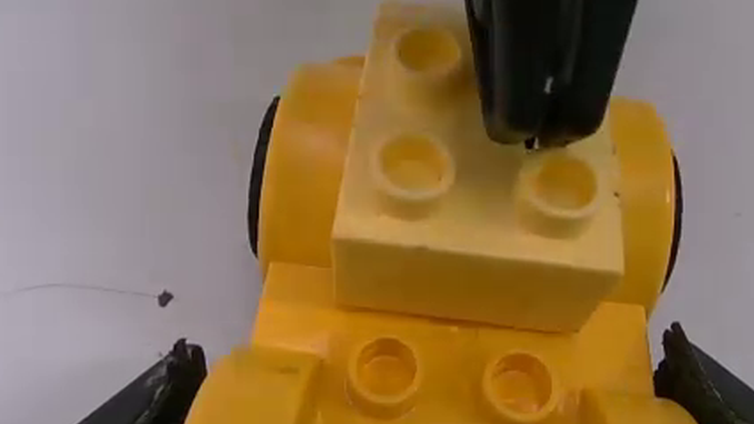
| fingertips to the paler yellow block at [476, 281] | 23 millimetres. |
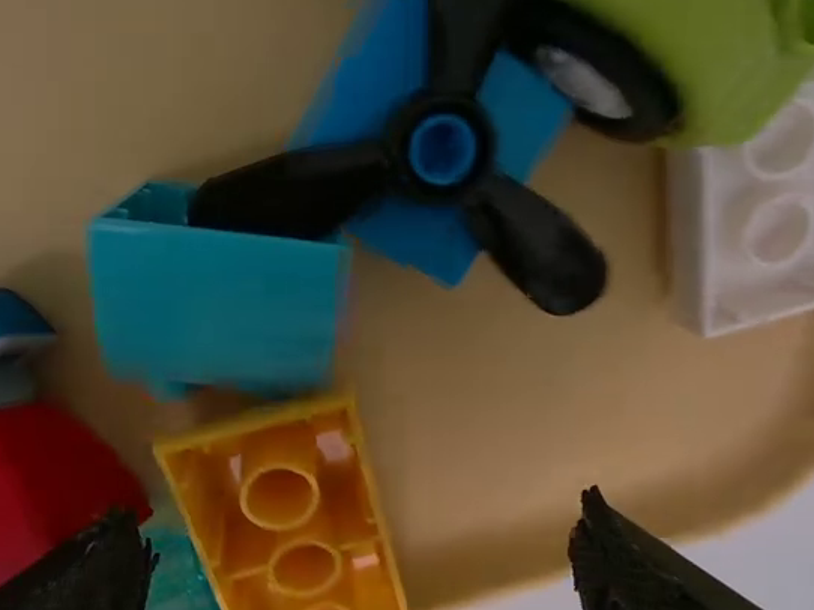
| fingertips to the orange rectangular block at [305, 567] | 18 millimetres. |
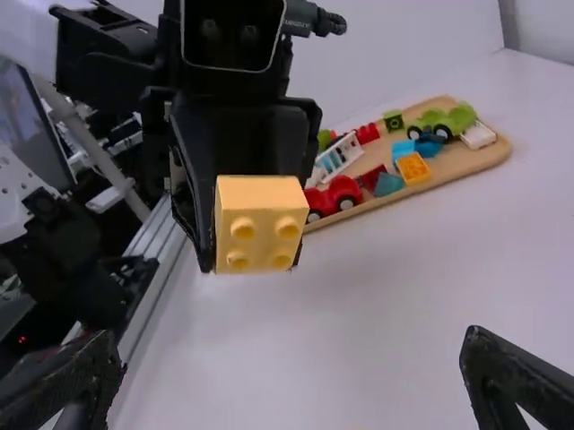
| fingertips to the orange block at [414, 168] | 401 millimetres. |
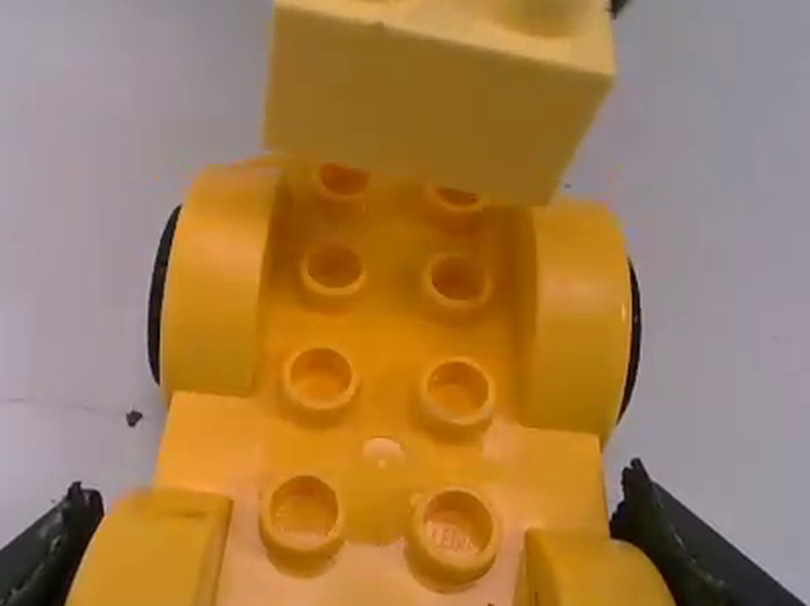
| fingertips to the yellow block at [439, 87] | 55 millimetres. |
